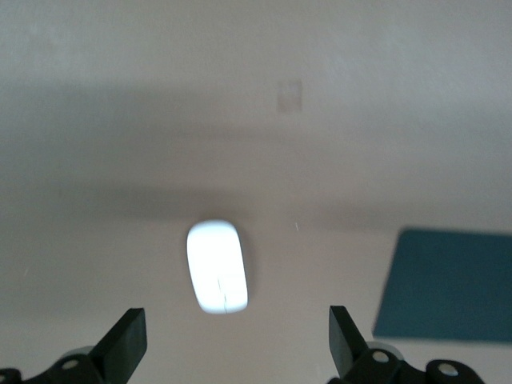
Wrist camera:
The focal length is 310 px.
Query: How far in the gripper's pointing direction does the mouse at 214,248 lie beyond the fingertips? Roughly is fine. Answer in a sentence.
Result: In the gripper's forward direction, the gap from the tips to the mouse at 214,248 measures 7 inches.
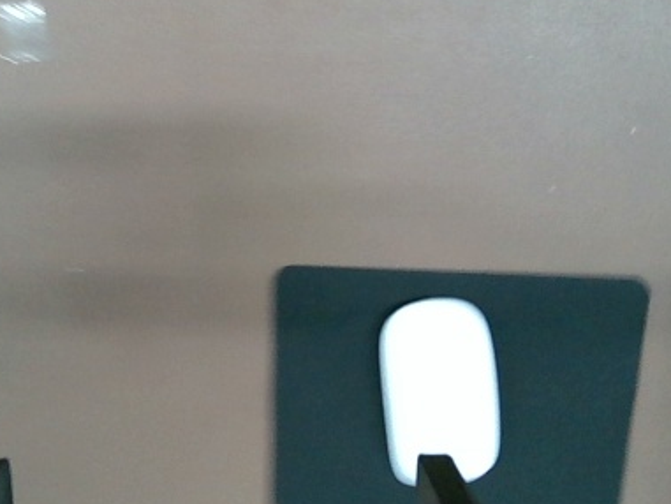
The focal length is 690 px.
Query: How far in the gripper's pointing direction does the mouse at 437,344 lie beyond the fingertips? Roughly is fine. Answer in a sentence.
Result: In the gripper's forward direction, the gap from the tips to the mouse at 437,344 measures 8 inches.
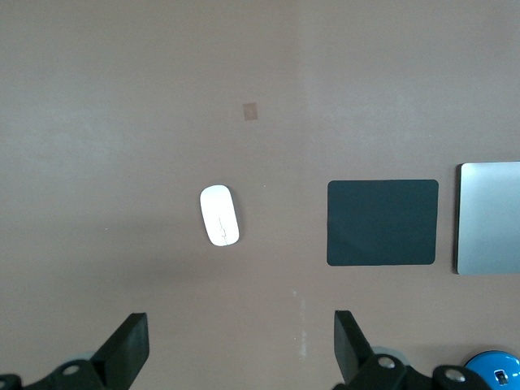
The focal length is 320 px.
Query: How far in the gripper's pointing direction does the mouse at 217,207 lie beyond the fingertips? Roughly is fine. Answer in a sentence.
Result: In the gripper's forward direction, the gap from the tips to the mouse at 217,207 measures 16 inches.
